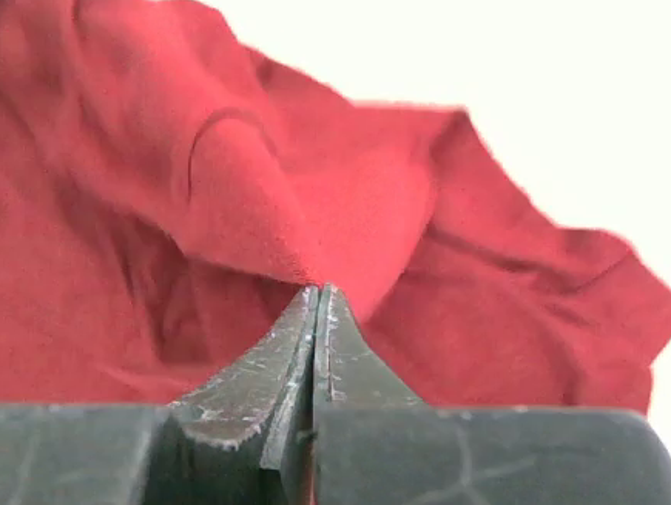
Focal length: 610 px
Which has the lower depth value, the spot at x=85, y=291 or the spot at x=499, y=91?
the spot at x=85, y=291

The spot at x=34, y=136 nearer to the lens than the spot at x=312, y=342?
nope

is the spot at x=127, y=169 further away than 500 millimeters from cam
nope

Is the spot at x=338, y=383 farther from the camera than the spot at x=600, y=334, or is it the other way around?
the spot at x=600, y=334

